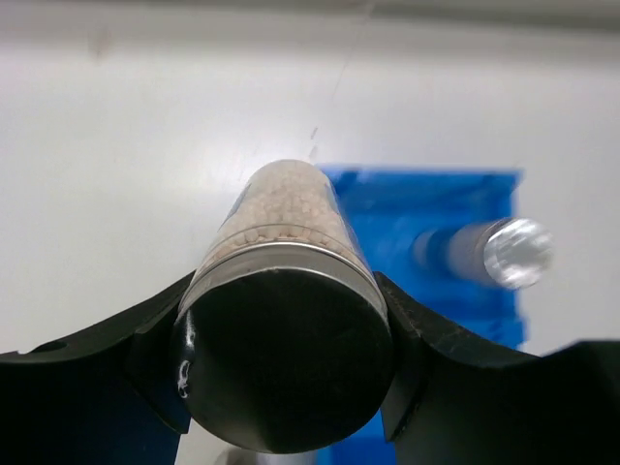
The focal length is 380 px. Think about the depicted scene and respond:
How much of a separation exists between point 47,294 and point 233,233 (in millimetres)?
390

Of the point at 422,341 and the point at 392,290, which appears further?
the point at 392,290

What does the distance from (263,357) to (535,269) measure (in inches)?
11.73

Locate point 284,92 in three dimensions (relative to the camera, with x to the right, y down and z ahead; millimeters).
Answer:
(-21, -166, 439)

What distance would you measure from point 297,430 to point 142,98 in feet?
1.376

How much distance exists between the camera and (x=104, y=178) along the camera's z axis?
41.1 cm

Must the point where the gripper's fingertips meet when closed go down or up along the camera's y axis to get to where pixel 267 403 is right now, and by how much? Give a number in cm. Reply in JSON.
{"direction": "down", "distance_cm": 2.4}

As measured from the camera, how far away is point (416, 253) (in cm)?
44.7

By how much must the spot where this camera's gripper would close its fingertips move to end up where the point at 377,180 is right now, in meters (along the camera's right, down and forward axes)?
(0.072, -0.066, 0.191)

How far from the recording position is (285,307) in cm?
8.4

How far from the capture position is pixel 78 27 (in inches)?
16.12

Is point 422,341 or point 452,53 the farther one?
point 452,53

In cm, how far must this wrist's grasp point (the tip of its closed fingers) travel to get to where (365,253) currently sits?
30.7

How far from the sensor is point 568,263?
0.483 m

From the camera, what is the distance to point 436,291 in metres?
0.456

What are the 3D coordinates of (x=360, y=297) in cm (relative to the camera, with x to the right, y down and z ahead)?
(1.3, 1.4, 8.5)

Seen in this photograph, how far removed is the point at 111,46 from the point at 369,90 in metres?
0.294

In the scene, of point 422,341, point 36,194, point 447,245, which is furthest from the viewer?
point 36,194

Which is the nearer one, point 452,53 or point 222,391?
point 222,391

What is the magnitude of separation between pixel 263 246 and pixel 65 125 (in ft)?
1.370

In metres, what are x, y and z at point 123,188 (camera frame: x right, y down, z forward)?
(-0.196, -0.052, 0.413)

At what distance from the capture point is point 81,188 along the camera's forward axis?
0.408 metres

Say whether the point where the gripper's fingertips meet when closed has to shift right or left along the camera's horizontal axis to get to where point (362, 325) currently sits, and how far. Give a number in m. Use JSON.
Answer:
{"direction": "right", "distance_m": 0.019}

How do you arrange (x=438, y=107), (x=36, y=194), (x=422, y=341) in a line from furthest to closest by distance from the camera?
(x=438, y=107)
(x=36, y=194)
(x=422, y=341)

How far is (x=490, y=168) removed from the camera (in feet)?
1.549

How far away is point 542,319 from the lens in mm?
475
